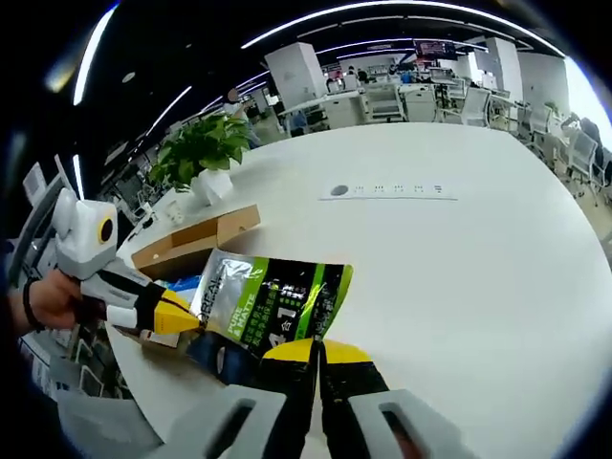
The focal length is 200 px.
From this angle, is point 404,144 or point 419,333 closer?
point 419,333

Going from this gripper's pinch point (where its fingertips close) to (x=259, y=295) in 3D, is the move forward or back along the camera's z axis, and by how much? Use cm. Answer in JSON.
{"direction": "forward", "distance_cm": 2.3}

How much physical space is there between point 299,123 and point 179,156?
410.0 cm

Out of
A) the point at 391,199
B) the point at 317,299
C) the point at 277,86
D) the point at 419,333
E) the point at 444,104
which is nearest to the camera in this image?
the point at 317,299

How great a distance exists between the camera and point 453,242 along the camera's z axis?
248 millimetres

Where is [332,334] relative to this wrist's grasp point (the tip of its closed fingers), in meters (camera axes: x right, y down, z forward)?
(0.007, 0.047, 0.090)

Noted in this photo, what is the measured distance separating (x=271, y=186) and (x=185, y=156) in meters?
0.298

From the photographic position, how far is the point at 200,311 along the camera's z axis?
16.8 cm

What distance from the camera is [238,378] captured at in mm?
119

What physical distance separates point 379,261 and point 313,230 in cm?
13.7

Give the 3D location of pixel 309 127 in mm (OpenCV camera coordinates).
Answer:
(-162, -2603, 3889)

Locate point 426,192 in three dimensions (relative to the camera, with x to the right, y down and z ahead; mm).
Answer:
(214, -104, 341)

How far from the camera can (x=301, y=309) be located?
131mm

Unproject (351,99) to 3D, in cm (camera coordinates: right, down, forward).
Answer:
(50.9, -214.7, 236.5)

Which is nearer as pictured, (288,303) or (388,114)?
(288,303)

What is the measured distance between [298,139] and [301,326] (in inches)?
38.56

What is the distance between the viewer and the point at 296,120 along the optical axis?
3749 millimetres

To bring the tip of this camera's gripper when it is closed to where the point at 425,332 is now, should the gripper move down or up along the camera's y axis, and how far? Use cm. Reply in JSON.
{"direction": "down", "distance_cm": 3.9}

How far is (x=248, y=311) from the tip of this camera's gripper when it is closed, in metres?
0.068

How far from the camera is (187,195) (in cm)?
89.4

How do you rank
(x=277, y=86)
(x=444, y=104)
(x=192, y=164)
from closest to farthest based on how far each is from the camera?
(x=192, y=164) → (x=444, y=104) → (x=277, y=86)

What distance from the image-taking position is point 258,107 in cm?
471.5

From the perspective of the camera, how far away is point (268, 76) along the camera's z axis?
402.3 cm

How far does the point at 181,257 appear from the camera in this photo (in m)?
0.282

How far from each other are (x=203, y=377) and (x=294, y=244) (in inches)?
10.49

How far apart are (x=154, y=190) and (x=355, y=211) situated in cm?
586.4

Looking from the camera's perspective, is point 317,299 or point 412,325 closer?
point 317,299
